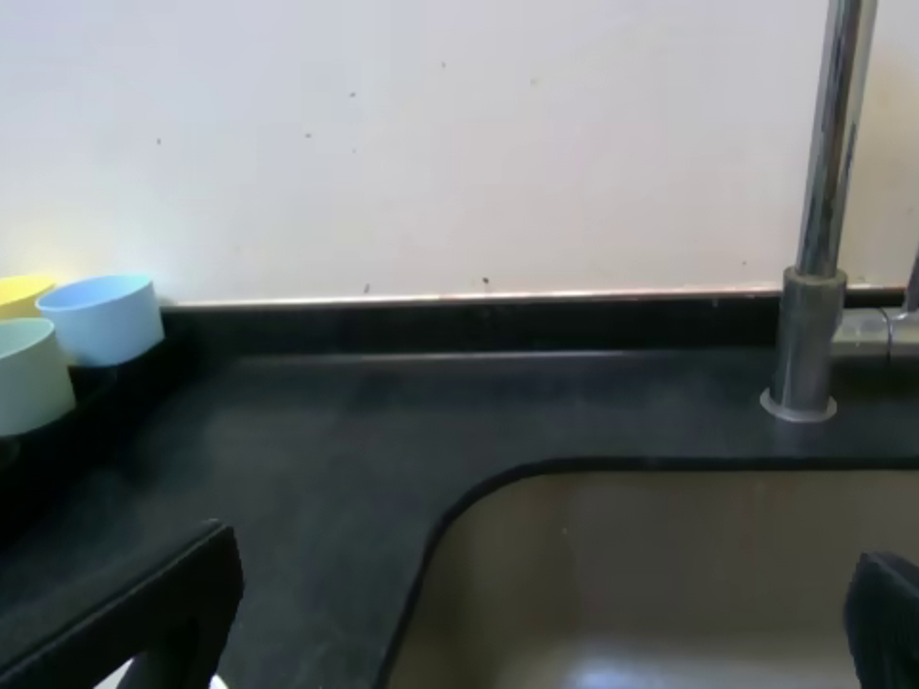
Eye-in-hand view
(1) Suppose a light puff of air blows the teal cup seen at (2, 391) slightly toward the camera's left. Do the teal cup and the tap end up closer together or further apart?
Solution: further apart
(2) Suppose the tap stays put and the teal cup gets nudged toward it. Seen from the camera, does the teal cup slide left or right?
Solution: right
